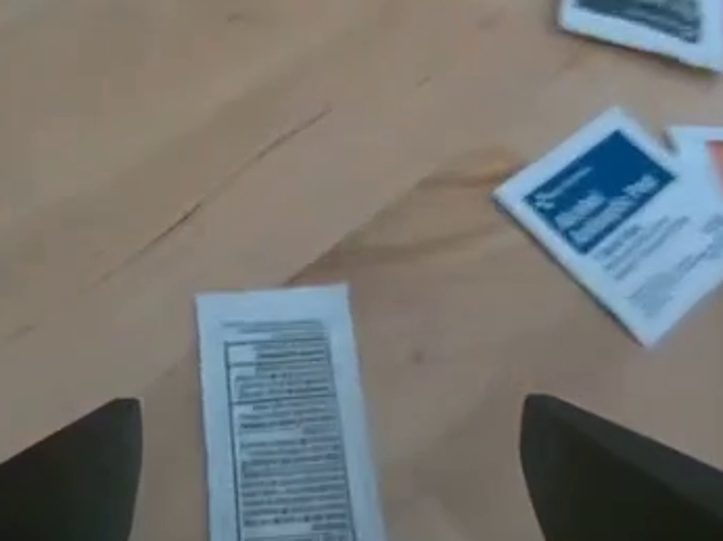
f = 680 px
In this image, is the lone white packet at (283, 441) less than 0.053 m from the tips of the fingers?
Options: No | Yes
Yes
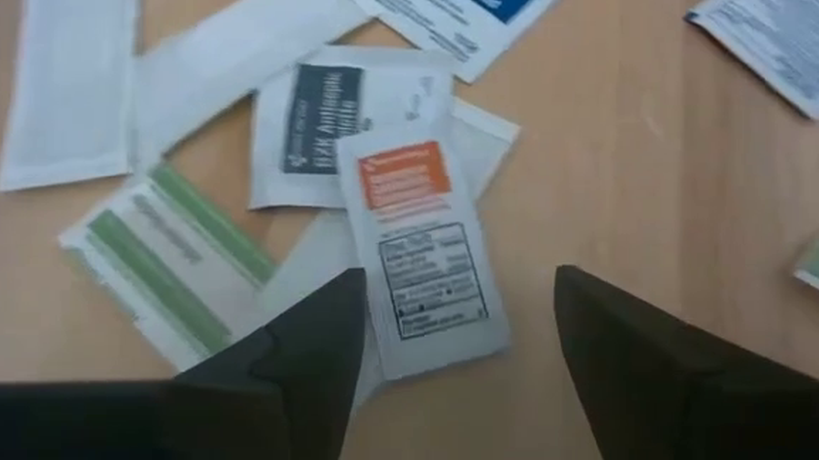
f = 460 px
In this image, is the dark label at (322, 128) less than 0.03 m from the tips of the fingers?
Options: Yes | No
No
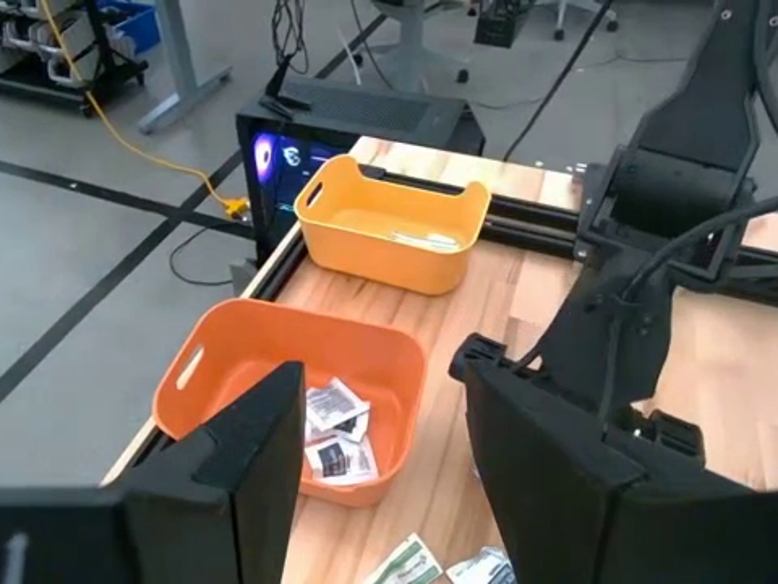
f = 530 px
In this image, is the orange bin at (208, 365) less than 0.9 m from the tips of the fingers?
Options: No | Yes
Yes
